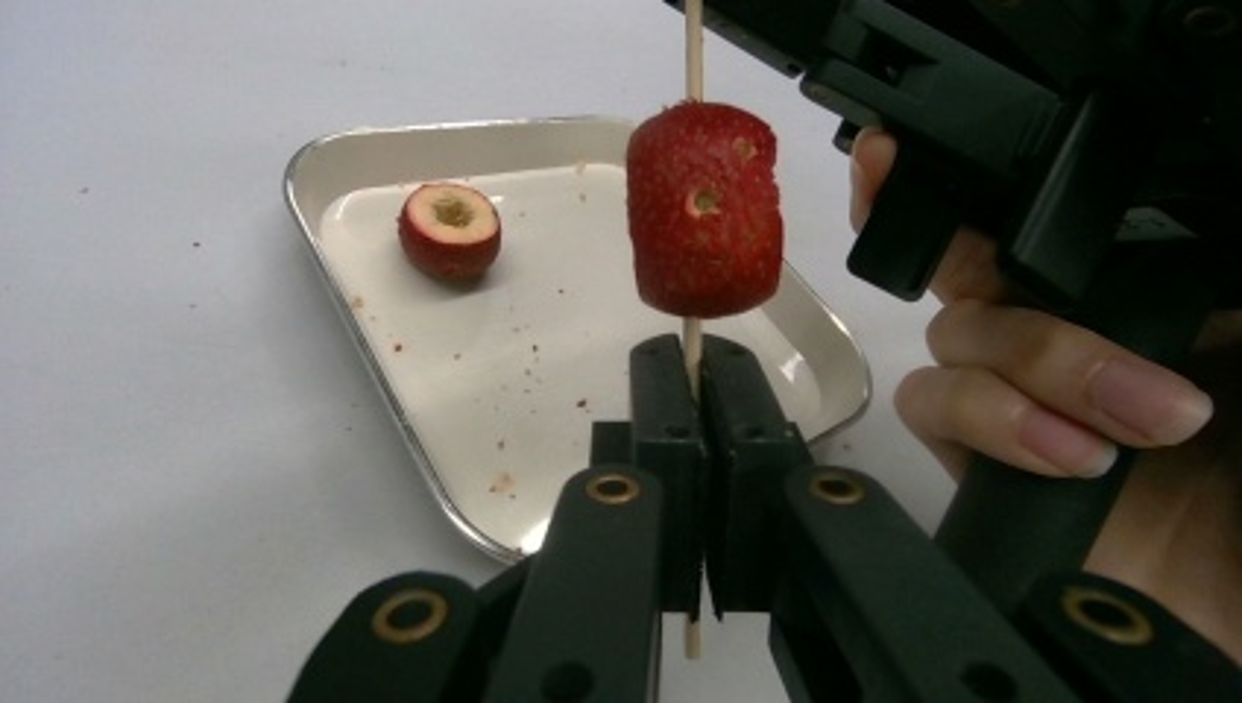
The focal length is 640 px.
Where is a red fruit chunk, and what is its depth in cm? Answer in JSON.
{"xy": [701, 156], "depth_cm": 8.2}
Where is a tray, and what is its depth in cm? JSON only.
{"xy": [493, 358], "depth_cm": 17.9}
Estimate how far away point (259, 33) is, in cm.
23.8
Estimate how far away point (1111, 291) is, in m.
0.118
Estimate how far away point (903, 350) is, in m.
0.258
